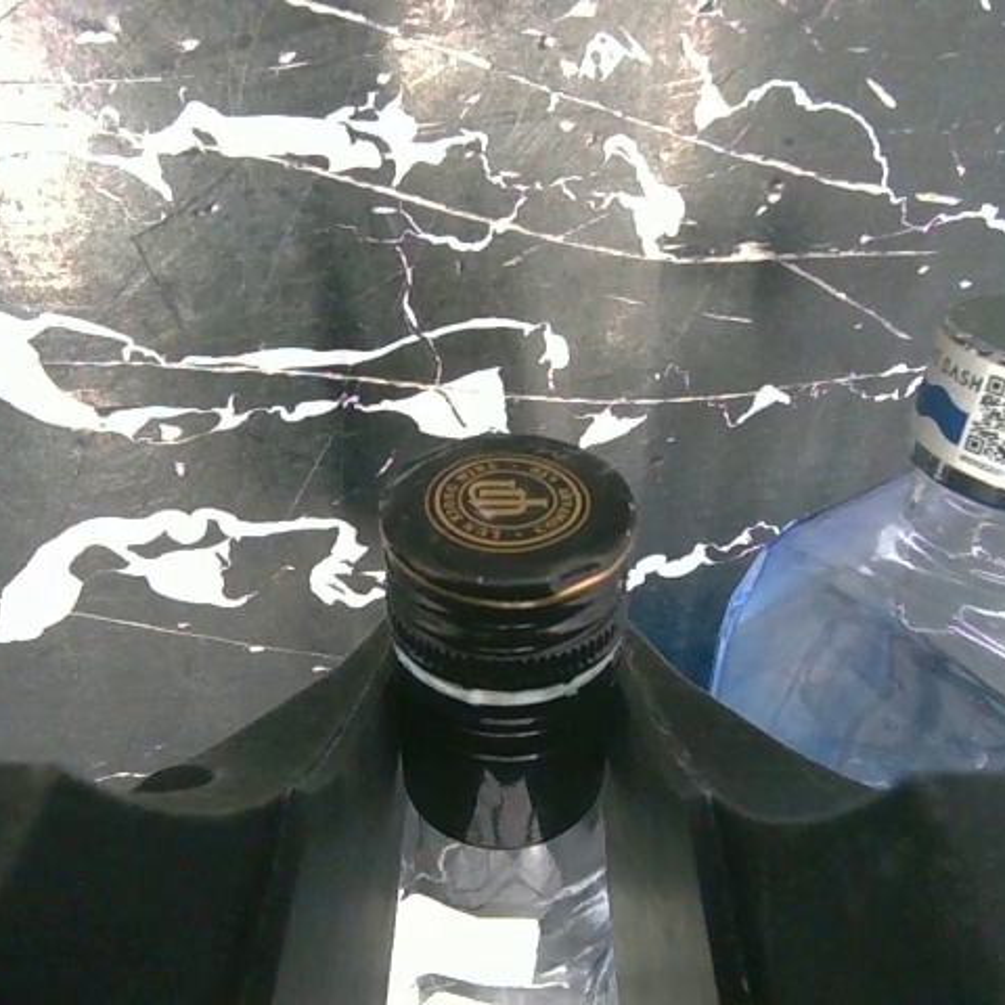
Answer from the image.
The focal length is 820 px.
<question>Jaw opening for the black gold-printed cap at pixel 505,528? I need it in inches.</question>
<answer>~1.1 inches</answer>
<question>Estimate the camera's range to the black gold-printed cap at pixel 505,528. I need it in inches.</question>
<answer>~3.7 inches</answer>
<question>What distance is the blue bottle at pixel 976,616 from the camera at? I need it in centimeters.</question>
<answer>~11.9 centimeters</answer>
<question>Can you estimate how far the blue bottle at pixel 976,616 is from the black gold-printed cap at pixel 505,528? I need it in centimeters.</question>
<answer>~7.4 centimeters</answer>
